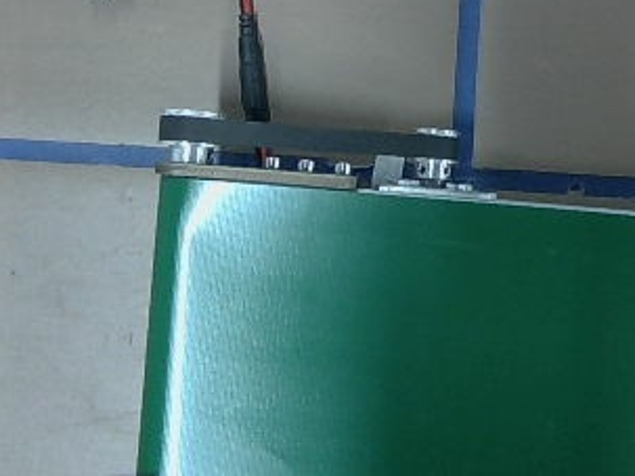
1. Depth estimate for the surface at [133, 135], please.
The depth is 46.8 centimeters.
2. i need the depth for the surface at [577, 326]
Looks like 37.5 centimeters.
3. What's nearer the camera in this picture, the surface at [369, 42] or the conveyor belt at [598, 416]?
the conveyor belt at [598, 416]
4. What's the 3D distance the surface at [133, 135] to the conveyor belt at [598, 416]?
About 24.5 centimeters.
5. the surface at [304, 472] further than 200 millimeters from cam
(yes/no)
yes
